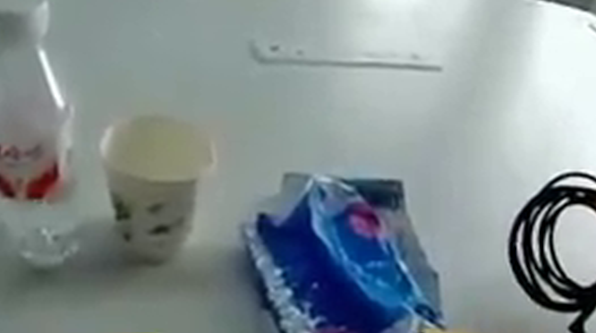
Question: In top-left-origin pixel coordinates, is the y of the blue plastic packet at column 350, row 304 minus the y of the bottle at column 28, row 112 negative or positive?
Answer: positive

Question: If the bottle at column 28, row 112 started tipping sideways toward the cup at column 157, row 157, which side of the bottle at column 28, row 112, left or right as the camera sees it, would need a brace?
Answer: right

Question: As a diptych made by cutting this image in two, which panel shows the cup at column 157, row 157, left or right?
Answer: left

Question: Is it wrong to say that the bottle at column 28, row 112 sits right of the blue plastic packet at column 350, row 304 from the camera's point of view?
Answer: yes

